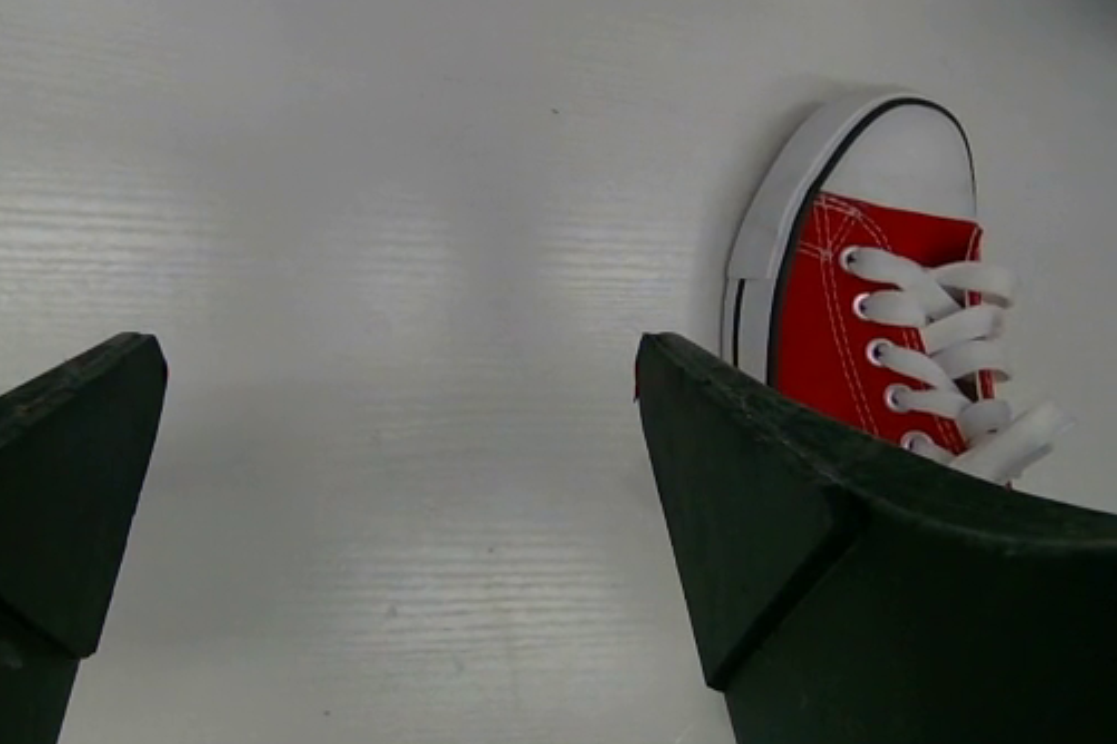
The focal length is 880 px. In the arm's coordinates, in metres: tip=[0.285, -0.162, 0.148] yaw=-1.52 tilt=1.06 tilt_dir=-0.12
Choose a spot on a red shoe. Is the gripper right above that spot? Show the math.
Red shoe: pixel (863, 308)
Where the gripper would land: (291, 367)
Gap right in the picture ≈ 0.185 m
Gap up in the picture ≈ 0.019 m
Picture right, in the arm's axes = (cos(yaw), sin(yaw)) = (cos(-1.52), sin(-1.52)) = (0.051, -0.999)
Picture up, in the arm's axes = (-sin(yaw), cos(yaw)) = (0.999, 0.051)
Move = gap right * picture right + gap up * picture up = 0.185 * (0.051, -0.999) + 0.019 * (0.999, 0.051) = (0.028, -0.184) m
Goal = tip + move = (0.285, -0.162) + (0.028, -0.184) = (0.313, -0.346) m
Distance to move = sqrt(0.028^2 + (-0.184)^2) = 0.186 m
Lined up (within 0.02 m)? 0.186 >= 0.02, so no
